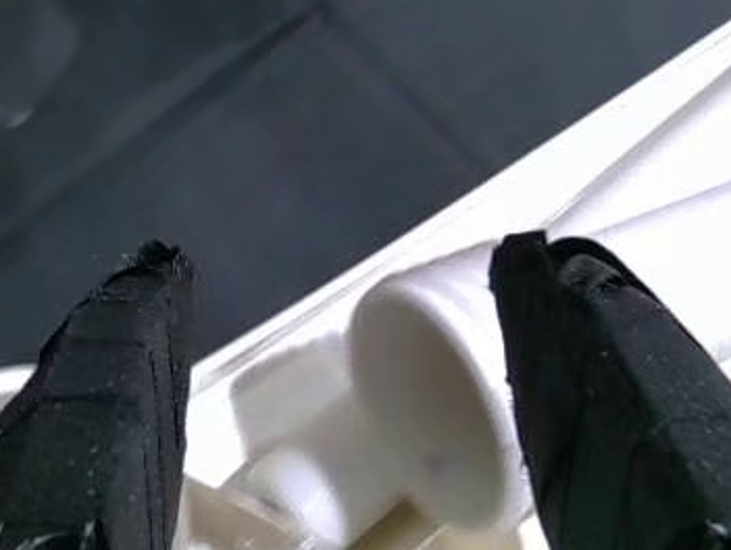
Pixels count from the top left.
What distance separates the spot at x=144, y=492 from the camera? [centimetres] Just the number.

7.1

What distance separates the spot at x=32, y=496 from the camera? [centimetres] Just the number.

6.2

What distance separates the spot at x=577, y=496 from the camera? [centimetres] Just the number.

8.1

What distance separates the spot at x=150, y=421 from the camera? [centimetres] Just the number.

7.4

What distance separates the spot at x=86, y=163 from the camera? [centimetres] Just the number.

20.4

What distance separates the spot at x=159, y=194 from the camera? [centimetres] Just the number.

20.7

